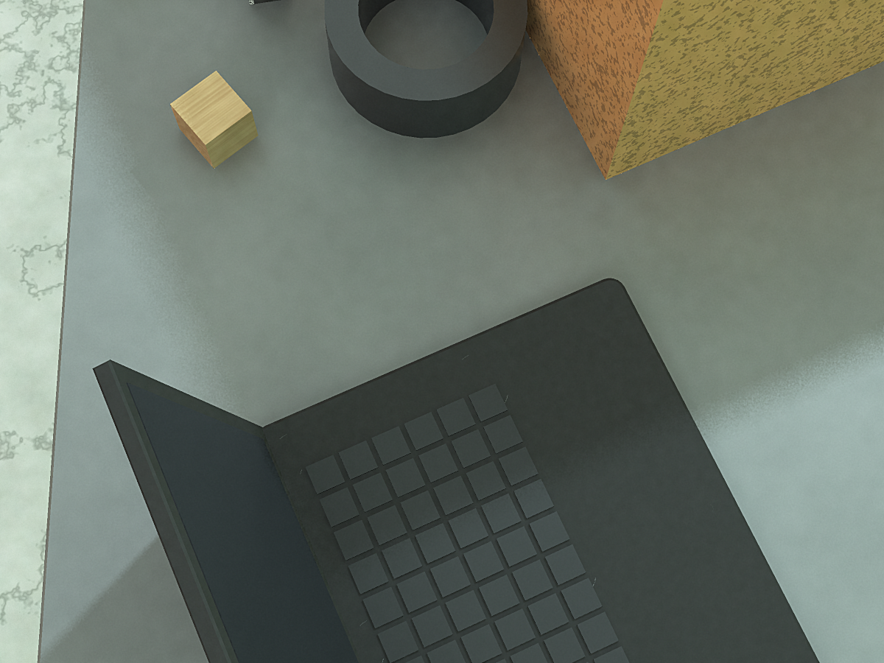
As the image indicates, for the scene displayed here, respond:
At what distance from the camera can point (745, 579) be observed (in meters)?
0.713

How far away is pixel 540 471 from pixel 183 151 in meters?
0.277

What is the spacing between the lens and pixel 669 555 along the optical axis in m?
0.716

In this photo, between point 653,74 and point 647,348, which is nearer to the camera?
point 653,74

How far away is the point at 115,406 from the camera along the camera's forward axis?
539 millimetres

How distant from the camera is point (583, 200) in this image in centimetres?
78.7

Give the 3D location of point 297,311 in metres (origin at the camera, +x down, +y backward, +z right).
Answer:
(-0.011, -0.765, -0.081)

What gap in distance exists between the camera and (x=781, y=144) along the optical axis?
79.9cm

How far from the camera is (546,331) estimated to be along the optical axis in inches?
29.56

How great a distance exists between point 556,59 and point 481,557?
28.5cm

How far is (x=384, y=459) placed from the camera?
728 millimetres

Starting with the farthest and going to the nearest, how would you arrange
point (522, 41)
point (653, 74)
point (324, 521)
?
point (522, 41)
point (324, 521)
point (653, 74)

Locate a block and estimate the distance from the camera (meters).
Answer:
[214,119], 0.763 meters

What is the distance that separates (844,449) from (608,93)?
0.761ft

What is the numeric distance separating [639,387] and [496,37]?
0.687 ft

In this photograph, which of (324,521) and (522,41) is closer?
(324,521)

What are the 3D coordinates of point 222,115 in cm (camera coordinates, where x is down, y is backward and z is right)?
(-12.0, -76.4, -12.2)

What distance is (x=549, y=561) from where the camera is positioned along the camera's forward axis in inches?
28.09
